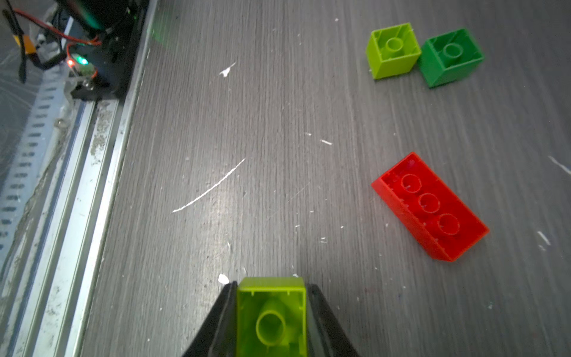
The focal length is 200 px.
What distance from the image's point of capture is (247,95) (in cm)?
20.2

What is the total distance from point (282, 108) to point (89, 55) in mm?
234

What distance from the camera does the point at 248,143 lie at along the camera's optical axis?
188 mm

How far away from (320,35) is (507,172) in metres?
0.197

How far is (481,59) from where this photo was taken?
155 mm

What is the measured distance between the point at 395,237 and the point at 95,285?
0.828 ft

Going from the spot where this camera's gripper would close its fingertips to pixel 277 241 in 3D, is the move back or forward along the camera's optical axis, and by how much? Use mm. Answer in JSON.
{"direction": "forward", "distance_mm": 67}

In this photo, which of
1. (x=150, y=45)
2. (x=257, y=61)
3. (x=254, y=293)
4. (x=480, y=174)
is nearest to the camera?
(x=254, y=293)

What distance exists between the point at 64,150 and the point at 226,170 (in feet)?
0.592

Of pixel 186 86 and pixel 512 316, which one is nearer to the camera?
pixel 512 316

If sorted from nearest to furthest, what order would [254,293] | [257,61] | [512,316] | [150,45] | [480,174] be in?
1. [254,293]
2. [512,316]
3. [480,174]
4. [257,61]
5. [150,45]

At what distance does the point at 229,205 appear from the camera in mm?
175

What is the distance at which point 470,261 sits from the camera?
0.464 feet

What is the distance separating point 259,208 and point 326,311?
4.14 inches

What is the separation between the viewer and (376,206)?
0.522ft

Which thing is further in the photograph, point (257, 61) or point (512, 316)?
point (257, 61)

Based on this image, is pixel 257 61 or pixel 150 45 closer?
pixel 257 61

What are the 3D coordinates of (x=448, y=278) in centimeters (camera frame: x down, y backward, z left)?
(6.4, -14.1, -12.1)

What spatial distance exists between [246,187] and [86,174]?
0.169 meters

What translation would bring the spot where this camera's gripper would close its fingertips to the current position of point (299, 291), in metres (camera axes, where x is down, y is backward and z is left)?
(-0.006, 0.010, -0.009)

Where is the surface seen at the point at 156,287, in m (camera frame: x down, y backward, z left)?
(0.083, -0.166, 0.099)

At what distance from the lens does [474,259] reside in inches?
5.57

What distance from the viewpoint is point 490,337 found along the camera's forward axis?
129 mm

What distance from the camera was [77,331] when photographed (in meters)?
0.166

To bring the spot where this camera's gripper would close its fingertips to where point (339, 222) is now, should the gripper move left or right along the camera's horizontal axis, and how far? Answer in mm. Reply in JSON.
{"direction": "right", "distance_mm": 50}

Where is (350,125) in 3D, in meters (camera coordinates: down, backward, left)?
(-0.046, -0.179, -0.067)

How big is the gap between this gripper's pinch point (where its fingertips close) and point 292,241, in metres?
0.067
